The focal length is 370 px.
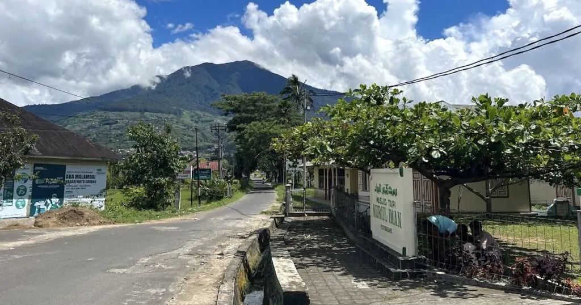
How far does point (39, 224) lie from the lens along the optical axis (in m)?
14.7

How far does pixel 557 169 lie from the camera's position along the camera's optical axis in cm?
683

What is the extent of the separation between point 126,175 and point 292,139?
11956 mm

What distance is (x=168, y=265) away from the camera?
8.35 metres

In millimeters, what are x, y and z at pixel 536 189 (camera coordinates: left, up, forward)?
(-13926, -2104, 21156)

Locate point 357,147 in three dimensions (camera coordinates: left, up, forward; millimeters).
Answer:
(-1441, 116, 8008)

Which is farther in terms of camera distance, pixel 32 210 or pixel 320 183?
pixel 320 183

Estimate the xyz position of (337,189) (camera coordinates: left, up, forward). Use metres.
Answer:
(-1.80, -1.41, 14.36)

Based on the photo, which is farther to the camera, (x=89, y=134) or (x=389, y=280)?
(x=89, y=134)

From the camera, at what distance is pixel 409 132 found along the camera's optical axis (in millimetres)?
6832

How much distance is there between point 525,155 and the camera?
254 inches

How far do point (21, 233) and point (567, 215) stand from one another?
69.2 ft

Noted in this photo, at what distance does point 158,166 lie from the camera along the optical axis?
2041 cm

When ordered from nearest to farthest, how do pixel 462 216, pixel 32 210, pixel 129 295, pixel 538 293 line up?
1. pixel 538 293
2. pixel 129 295
3. pixel 462 216
4. pixel 32 210

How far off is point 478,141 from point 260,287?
5.77 m

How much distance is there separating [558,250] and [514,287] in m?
4.19

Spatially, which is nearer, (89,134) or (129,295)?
(129,295)

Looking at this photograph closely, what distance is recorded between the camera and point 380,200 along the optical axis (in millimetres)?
7922

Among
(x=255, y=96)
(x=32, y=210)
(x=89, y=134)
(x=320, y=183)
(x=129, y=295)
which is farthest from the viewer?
(x=89, y=134)

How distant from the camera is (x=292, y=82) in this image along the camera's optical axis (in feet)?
141

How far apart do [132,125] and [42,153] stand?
536cm

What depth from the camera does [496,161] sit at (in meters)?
7.31

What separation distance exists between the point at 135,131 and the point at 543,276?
763 inches
